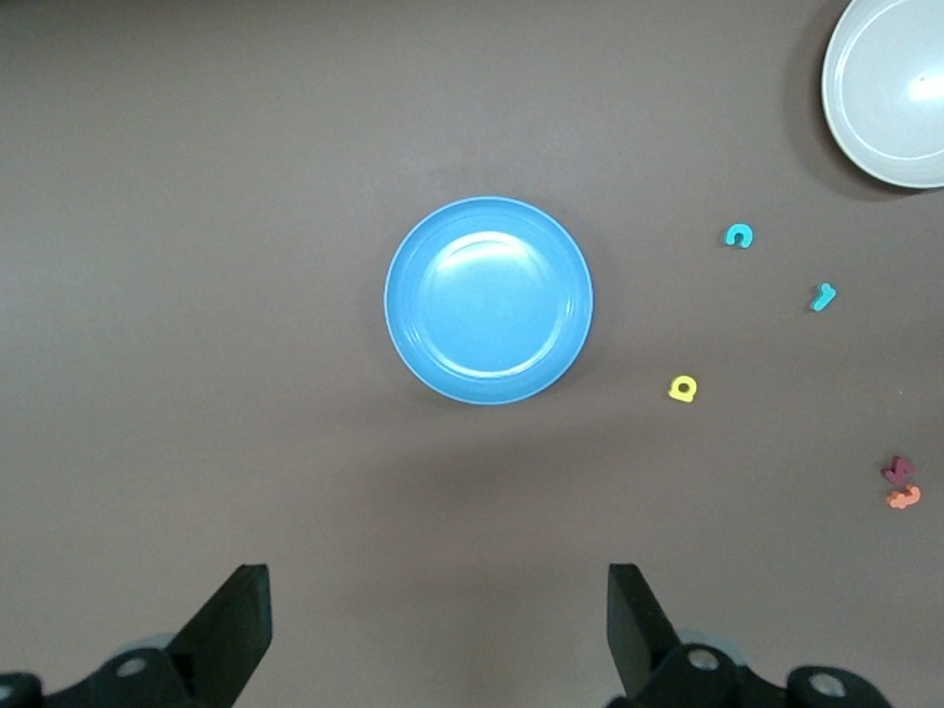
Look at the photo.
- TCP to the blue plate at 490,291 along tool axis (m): 0.40
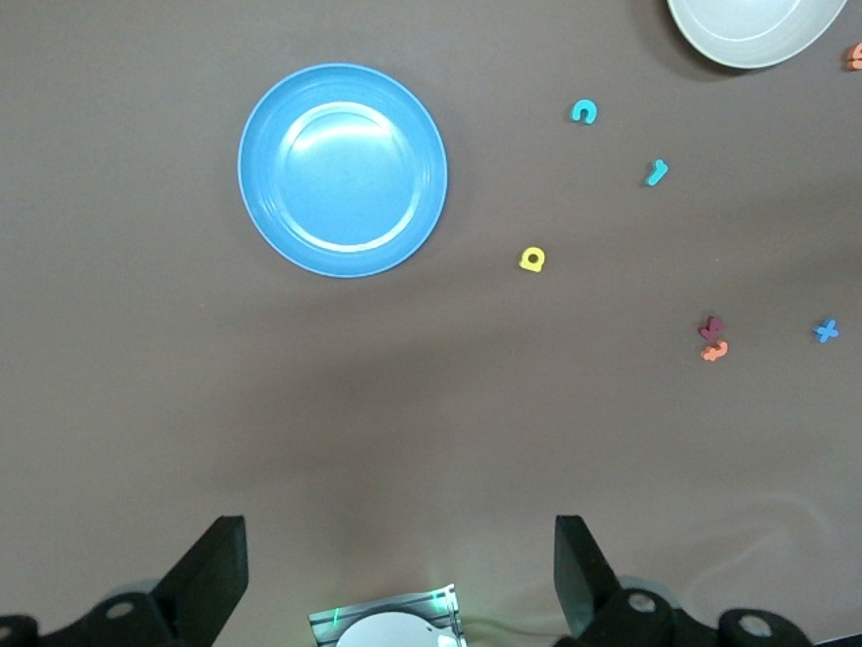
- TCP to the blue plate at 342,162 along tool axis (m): 0.36
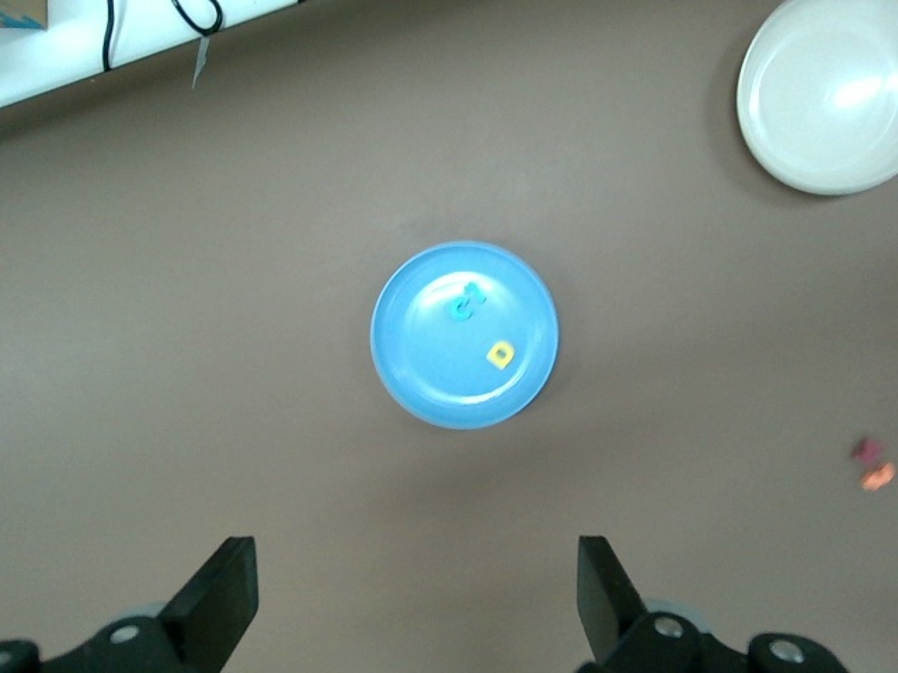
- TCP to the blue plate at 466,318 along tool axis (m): 0.43
